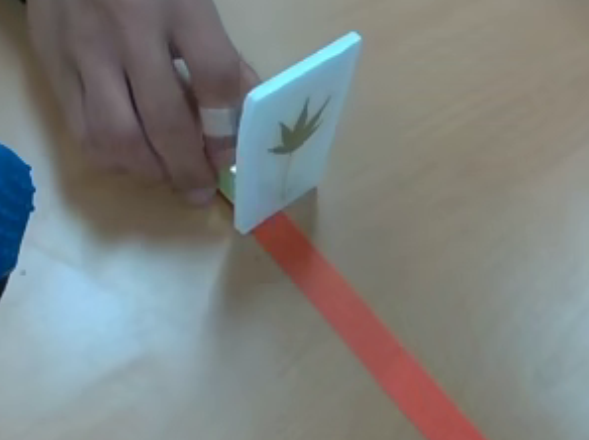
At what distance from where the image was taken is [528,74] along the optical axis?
437 millimetres

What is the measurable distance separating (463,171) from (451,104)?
0.043 meters

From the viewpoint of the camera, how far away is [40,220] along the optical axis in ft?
1.065

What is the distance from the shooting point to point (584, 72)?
44.9 cm

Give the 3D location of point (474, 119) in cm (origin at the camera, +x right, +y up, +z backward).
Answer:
(9.5, 5.3, -40.9)

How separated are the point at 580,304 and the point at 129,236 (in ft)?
0.674

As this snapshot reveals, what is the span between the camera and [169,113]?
31.5 centimetres

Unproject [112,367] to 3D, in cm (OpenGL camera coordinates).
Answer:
(-6.9, -5.5, -30.1)

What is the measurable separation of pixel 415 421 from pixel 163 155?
0.148 m

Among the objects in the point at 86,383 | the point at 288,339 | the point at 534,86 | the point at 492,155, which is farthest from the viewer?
the point at 534,86

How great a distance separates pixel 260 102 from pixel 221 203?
0.091m

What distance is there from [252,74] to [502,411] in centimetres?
17.4

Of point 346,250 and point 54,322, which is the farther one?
point 346,250

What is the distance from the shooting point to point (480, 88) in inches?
16.64

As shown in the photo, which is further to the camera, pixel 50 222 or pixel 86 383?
pixel 50 222

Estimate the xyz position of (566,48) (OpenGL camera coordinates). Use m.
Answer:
(0.161, 0.102, -0.456)

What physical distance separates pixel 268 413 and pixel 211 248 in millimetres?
73

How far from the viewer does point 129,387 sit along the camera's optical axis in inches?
11.75

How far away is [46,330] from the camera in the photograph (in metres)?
0.302

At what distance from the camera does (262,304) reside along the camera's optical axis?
32.9 cm

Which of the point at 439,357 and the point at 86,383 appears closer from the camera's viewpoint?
the point at 86,383

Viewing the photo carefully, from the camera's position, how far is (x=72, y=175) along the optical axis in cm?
33.8

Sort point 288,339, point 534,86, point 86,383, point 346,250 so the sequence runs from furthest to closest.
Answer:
1. point 534,86
2. point 346,250
3. point 288,339
4. point 86,383
